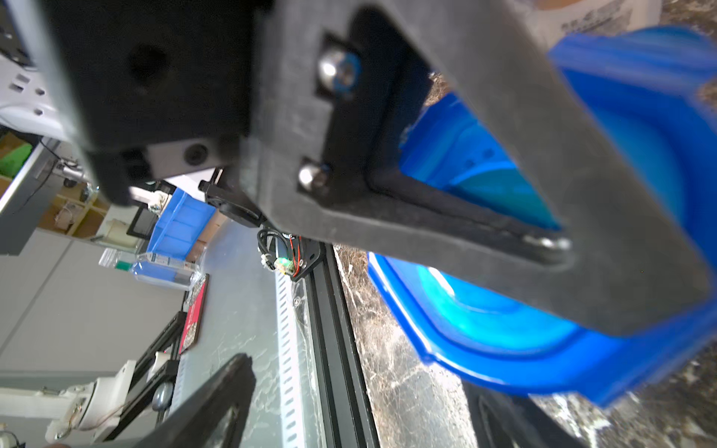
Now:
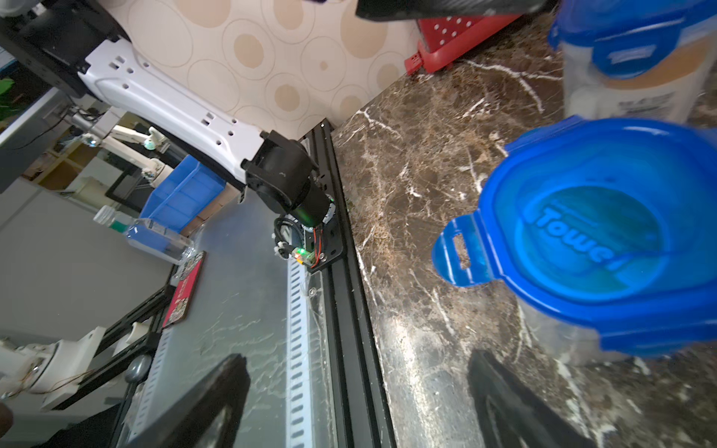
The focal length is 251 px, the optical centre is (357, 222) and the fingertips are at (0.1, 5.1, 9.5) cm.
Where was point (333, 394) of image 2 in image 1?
[321, 407]
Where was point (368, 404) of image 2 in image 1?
[354, 415]
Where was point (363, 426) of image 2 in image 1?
[350, 438]
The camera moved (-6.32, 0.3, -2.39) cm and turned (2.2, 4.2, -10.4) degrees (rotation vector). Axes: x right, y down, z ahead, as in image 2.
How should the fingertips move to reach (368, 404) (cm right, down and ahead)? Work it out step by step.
In image 1: (354, 415)
Lens distortion: small
Corrected for the turn = (354, 415) rotated by (-2.2, -4.2, 10.4) degrees = (298, 427)
Disparity in x = 298 - 368 = -70 px
Pixels from centre = 298 - 357 = -59 px
Depth = (focal length · move right - pixels from centre · move ahead) / disparity = (251 · (-6.32) - (-59) · (-2.39)) / (-70) = (-1586.32 - 141.01) / (-70) = -1727.33 / (-70) = 24.7 cm
Right of the camera ≈ 1.1 cm
Down from the camera ≈ 16.8 cm
From the fingertips = (right, down, depth) - fingertips = (1.1, 16.8, 24.7) - (0.1, 5.1, 9.5) = (1.0, 11.7, 15.2) cm
Would the fingertips close on that exact spot? no
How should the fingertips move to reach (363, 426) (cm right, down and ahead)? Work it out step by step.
In image 1: (350, 438)
Lens distortion: small
Corrected for the turn = (350, 438) rotated by (-2.2, -4.2, 10.4) degrees = (289, 451)
Disparity in x = 289 - 363 = -74 px
Pixels from centre = 289 - 357 = -68 px
Depth = (focal length · move right - pixels from centre · move ahead) / disparity = (251 · (-6.32) - (-68) · (-2.39)) / (-74) = (-1586.32 - 162.52) / (-74) = -1748.84 / (-74) = 23.6 cm
Right of the camera ≈ 0.6 cm
Down from the camera ≈ 17.9 cm
From the fingertips = (right, down, depth) - fingertips = (0.6, 17.9, 23.6) - (0.1, 5.1, 9.5) = (0.5, 12.8, 14.1) cm
Would the fingertips close on that exact spot? no
